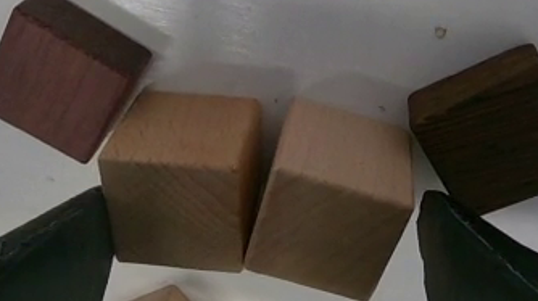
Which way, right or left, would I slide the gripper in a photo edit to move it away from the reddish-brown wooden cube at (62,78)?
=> Right
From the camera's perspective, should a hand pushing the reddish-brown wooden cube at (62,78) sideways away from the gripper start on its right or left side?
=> Right
